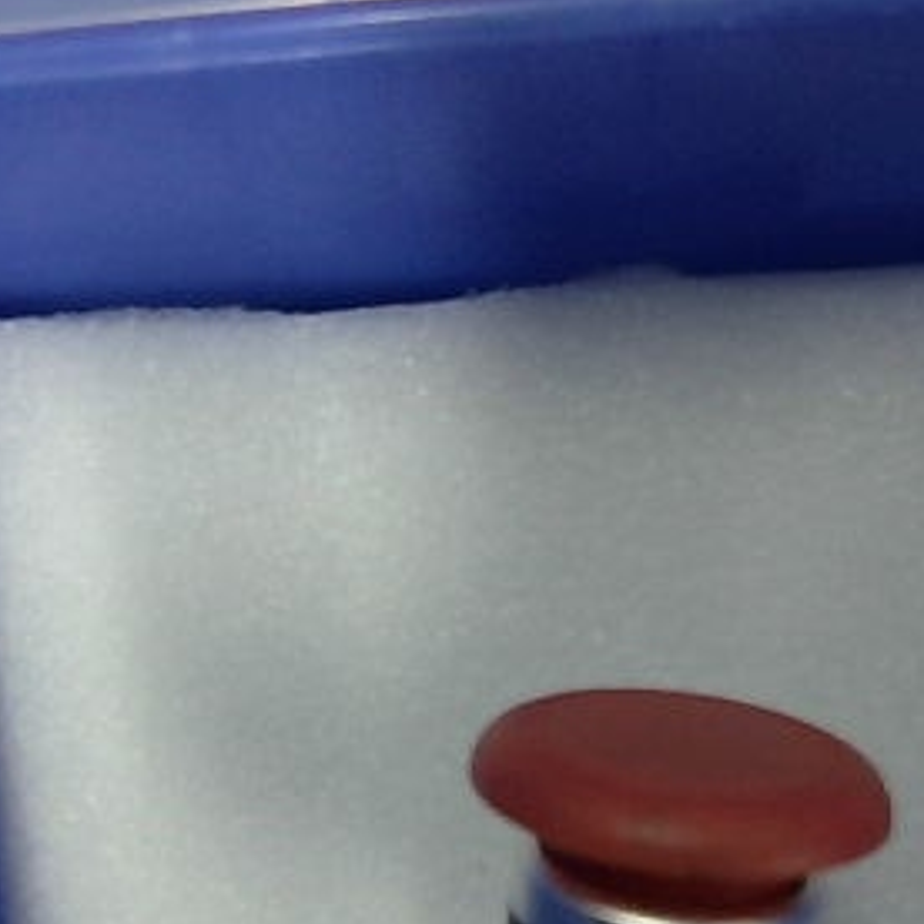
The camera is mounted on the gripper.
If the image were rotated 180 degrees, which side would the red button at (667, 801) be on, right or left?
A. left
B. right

A

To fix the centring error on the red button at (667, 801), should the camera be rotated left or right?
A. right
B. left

A

